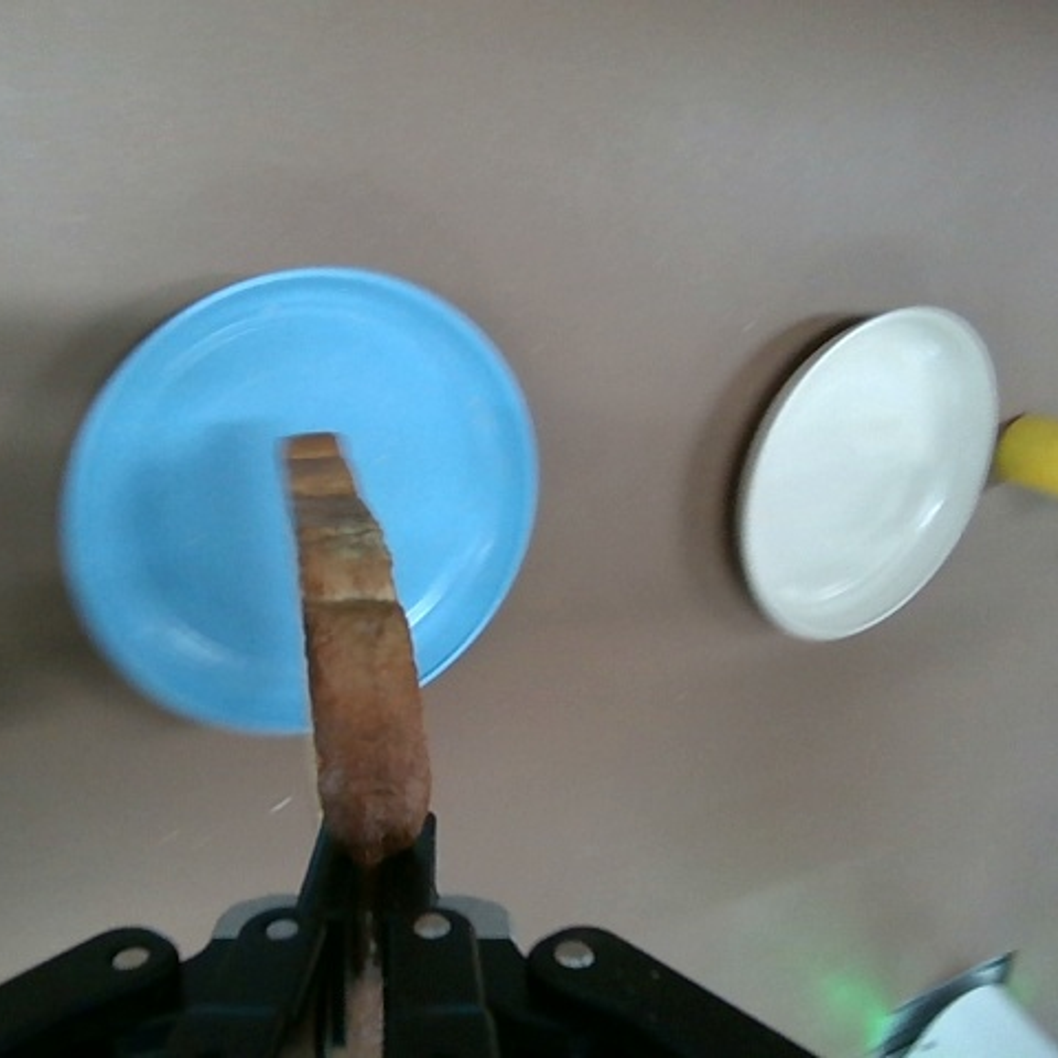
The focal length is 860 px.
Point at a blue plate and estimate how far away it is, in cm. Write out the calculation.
Pixel: (175, 523)
Edge pixels: (72, 589), (523, 404)
Apparent span = √((523 - 72)² + (589 - 404)²) = 487 px
Physical span ≈ 20.2 cm
Distance = focal length × physical span / apparent span = 860 × 20.2 / 487 = 35.7 cm
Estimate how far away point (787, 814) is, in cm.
60.3
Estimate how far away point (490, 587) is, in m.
0.406
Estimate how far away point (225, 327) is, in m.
0.320
